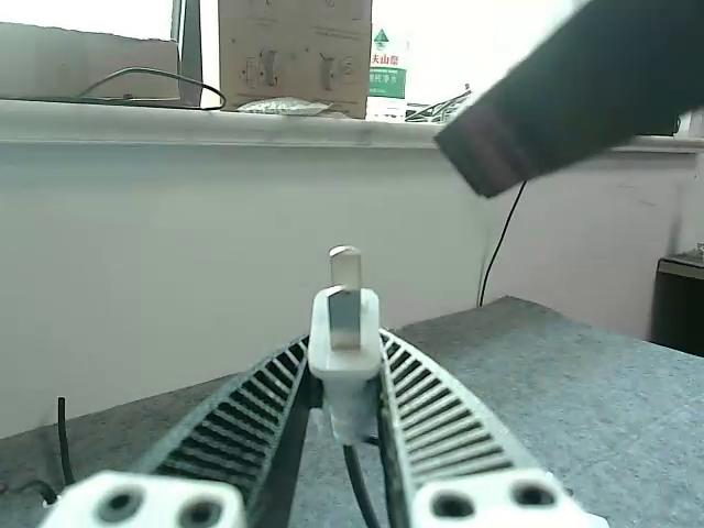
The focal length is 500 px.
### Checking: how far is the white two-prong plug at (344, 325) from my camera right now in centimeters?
11.4 cm

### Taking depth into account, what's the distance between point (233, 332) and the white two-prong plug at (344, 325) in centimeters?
43.1 cm

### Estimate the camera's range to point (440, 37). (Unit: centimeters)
72.4 cm

